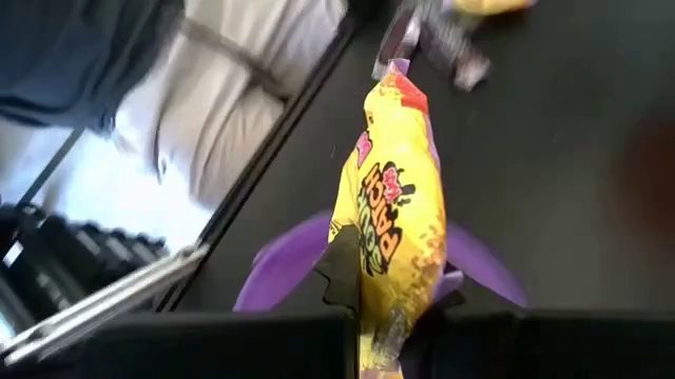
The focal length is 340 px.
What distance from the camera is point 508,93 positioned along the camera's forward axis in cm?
29.3

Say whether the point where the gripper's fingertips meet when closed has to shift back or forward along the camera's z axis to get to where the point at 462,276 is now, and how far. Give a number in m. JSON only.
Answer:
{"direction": "back", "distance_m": 0.039}

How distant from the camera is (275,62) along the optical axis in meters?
0.601

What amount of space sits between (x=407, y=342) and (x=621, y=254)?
0.240m

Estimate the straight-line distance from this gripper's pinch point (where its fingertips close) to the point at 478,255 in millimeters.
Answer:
183

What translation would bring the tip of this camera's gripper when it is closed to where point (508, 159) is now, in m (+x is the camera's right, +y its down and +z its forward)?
(0.129, -0.041, 0.166)

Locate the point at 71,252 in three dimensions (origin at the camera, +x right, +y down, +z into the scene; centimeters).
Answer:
(-30.0, 7.3, 38.4)

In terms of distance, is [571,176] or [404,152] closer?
[404,152]

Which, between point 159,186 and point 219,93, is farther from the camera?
point 159,186

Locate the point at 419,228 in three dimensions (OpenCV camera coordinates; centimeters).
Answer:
(1.5, 0.8, 6.4)

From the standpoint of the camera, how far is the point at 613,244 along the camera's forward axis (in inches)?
9.31

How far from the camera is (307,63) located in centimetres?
62.1

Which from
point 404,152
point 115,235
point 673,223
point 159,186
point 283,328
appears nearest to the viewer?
point 283,328

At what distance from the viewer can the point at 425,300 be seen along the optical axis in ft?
0.211

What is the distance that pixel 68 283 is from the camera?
1.149 ft

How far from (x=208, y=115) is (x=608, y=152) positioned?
0.505 metres

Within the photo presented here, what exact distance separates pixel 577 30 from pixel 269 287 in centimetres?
32.7

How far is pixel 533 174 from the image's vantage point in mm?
267

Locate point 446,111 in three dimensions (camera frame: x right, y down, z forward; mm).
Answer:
(98, -68, 305)

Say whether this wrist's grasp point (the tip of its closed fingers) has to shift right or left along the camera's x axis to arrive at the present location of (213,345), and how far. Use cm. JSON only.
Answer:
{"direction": "left", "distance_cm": 2.3}

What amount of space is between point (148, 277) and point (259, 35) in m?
0.428

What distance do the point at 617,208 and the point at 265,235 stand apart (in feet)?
0.919

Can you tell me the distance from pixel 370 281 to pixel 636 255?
0.836 ft

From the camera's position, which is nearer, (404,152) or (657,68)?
(404,152)

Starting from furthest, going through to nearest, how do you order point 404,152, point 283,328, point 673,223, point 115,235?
1. point 115,235
2. point 673,223
3. point 404,152
4. point 283,328

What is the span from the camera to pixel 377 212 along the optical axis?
71 millimetres

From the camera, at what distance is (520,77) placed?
29.4 cm
